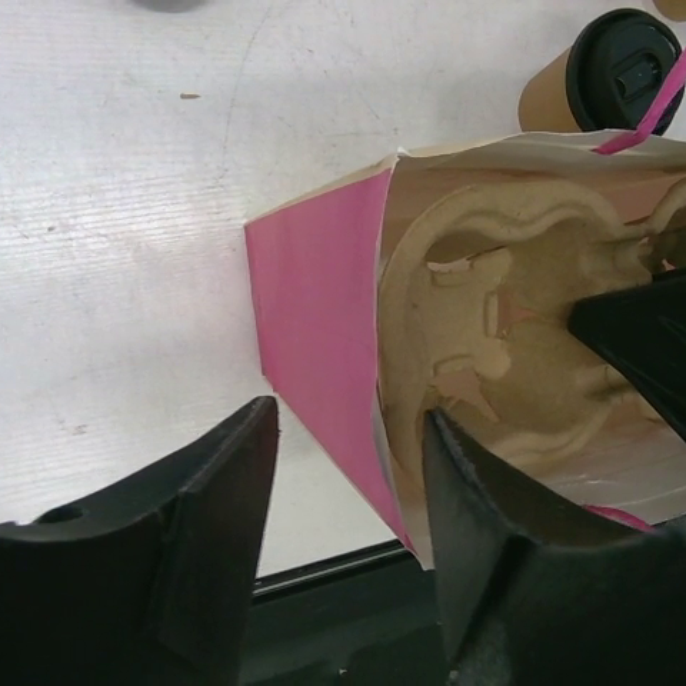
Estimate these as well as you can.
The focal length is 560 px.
Which way should I push the two-slot cardboard carrier located at (x=460, y=293) to get it closer to the black lid located at (x=622, y=57): left or right, from the camera's view?

Right.

Measuring in pixels up from the bottom edge of the photo, is the two-slot cardboard carrier located at (x=460, y=293) at a greater height than the black lid located at (x=622, y=57)?

No.

If you subtract the horizontal image position of the black lid located at (x=622, y=57) from that of the two-slot cardboard carrier located at (x=460, y=293), measured from the left edge, is the result positive?

No.

If a torch held at the camera lights two identical objects, which ends up lit more strongly, the two-slot cardboard carrier located at (x=460, y=293) or the black lid located at (x=622, y=57)?

The two-slot cardboard carrier.

